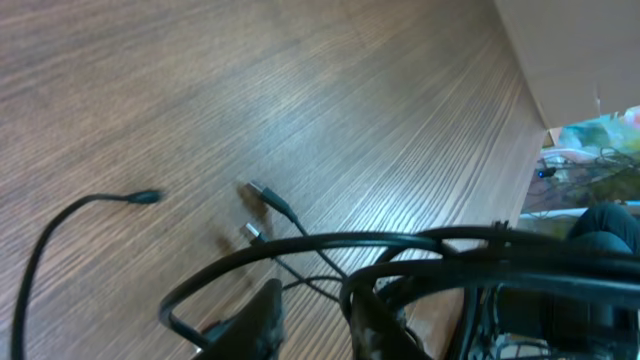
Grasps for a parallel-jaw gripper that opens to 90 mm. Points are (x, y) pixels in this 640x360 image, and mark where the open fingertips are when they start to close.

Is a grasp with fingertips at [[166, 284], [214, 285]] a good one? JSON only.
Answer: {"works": false, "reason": "slips"}

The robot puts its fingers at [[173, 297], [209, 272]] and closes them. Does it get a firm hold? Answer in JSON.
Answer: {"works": false, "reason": "too_narrow"}

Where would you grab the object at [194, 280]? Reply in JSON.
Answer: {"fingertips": [[177, 265], [205, 303]]}

